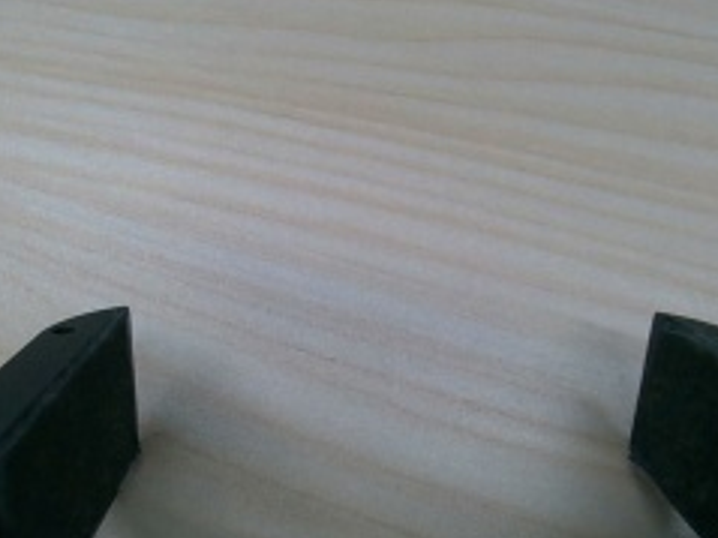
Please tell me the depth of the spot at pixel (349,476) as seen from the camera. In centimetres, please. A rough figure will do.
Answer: About 10 centimetres.
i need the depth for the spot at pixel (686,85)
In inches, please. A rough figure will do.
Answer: 6 inches, roughly.
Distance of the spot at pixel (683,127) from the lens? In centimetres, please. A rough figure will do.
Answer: 14 centimetres from the camera.
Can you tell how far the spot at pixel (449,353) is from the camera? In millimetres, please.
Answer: 110 millimetres from the camera.
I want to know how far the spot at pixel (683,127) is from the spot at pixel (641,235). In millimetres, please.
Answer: Straight line: 31 millimetres.
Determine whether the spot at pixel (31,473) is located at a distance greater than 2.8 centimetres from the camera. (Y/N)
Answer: Y
